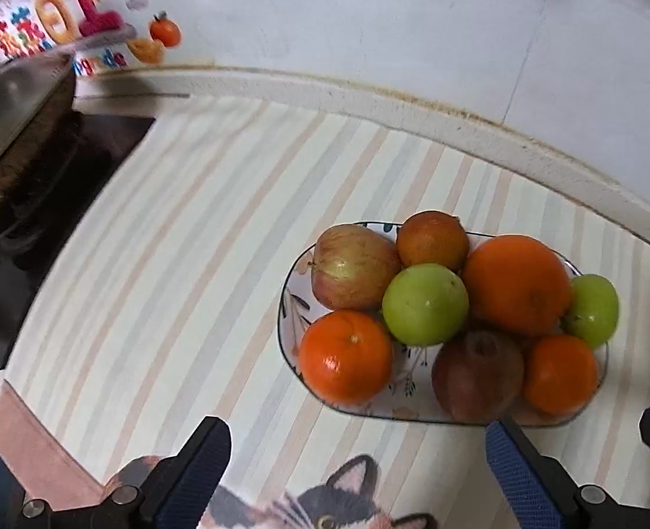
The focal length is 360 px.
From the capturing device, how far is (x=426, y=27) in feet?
0.907

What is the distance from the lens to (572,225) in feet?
1.047

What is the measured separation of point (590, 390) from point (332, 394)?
0.187 meters

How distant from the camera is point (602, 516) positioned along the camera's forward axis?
0.151ft

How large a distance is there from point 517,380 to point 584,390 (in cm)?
5.8

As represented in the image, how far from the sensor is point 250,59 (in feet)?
1.322

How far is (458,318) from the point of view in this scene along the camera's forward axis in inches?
8.37

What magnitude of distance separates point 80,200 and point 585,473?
2.130 feet

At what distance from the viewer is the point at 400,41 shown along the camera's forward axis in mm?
304

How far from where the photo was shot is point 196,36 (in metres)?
0.389

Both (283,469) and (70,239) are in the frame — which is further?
(70,239)

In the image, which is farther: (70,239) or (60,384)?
(70,239)

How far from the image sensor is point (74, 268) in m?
0.359

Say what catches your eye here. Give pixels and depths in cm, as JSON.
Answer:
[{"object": "striped mat", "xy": [178, 250], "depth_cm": 34.7}, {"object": "brownish orange fruit", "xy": [433, 242], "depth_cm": 24.6}, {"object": "patterned plate", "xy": [290, 297], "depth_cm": 28.1}]

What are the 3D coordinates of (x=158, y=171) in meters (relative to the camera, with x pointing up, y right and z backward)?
(0.121, -0.208, -0.408)

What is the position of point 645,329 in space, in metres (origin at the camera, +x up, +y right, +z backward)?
(-0.052, 0.329, -0.257)

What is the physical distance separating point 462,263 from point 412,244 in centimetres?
4.1

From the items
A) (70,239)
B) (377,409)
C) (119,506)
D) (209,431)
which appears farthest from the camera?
(70,239)
